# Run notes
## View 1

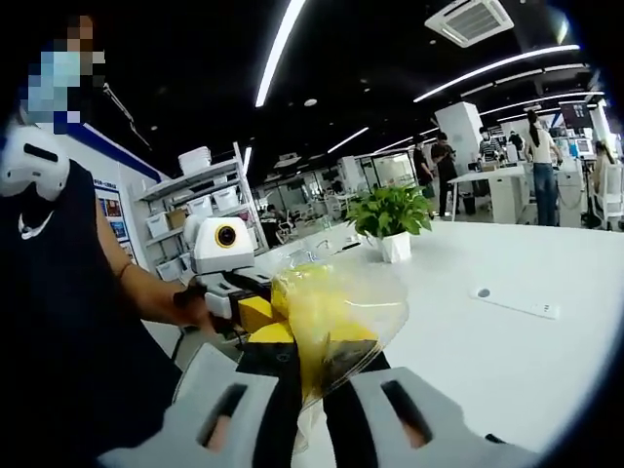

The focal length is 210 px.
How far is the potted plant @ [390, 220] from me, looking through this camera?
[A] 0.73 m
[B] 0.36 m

[A] 0.73 m

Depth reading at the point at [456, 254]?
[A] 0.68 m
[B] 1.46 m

[A] 0.68 m

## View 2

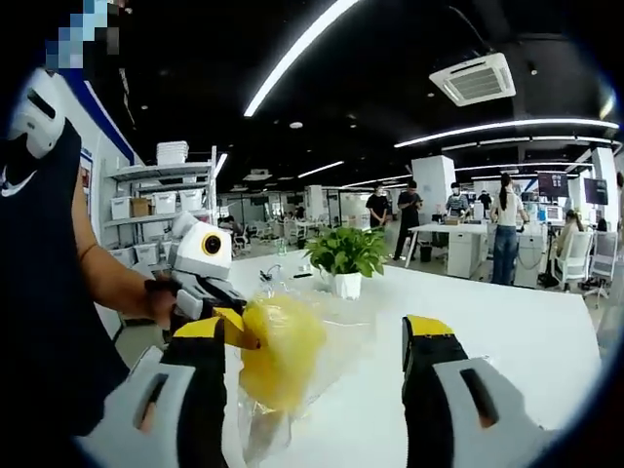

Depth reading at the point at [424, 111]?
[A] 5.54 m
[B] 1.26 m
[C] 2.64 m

[C] 2.64 m

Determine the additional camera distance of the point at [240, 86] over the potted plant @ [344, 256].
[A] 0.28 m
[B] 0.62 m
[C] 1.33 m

[C] 1.33 m

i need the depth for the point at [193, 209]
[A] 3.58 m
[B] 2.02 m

[B] 2.02 m

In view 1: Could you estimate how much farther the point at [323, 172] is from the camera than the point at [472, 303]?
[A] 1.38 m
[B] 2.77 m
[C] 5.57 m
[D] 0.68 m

[C] 5.57 m

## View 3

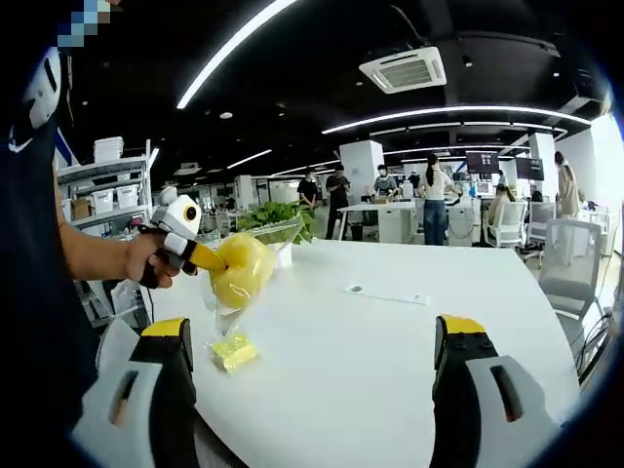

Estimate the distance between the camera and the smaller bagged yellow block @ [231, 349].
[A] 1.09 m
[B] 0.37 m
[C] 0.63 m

[B] 0.37 m

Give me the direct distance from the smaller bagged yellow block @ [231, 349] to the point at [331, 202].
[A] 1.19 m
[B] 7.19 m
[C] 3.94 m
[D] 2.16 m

[C] 3.94 m

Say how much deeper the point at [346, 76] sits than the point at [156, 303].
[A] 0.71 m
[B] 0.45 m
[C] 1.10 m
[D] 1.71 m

[D] 1.71 m

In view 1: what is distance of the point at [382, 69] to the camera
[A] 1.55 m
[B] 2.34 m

[B] 2.34 m

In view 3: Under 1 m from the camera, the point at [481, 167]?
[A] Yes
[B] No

[B] No

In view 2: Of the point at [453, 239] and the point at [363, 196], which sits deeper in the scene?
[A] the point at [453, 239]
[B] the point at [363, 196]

[B] the point at [363, 196]

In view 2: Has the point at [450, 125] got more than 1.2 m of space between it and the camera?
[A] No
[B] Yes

[B] Yes

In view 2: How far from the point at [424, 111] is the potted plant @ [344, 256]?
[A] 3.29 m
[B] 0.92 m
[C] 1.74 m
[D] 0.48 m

[A] 3.29 m

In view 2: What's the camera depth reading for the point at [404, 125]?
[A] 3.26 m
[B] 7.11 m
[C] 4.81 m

[A] 3.26 m

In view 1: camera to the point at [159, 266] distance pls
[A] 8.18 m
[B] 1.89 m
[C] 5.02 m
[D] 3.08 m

[B] 1.89 m

